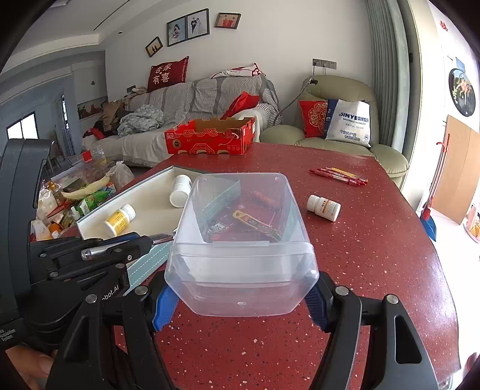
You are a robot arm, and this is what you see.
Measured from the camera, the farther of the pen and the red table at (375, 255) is the red table.
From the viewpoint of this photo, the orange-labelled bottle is 12 inches away.
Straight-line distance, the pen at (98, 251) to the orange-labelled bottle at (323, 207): 12 inches.
